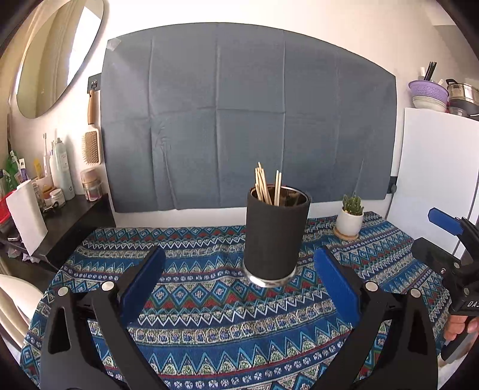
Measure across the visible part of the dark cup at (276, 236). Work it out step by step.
Physical size ≈ 9.8 cm
Endpoints: (245, 234), (302, 238)
Apparent size = √((302 − 245)² + (238 − 234)²) = 57 px
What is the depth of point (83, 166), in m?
0.447
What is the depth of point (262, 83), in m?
0.470
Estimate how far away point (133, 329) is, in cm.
19.4
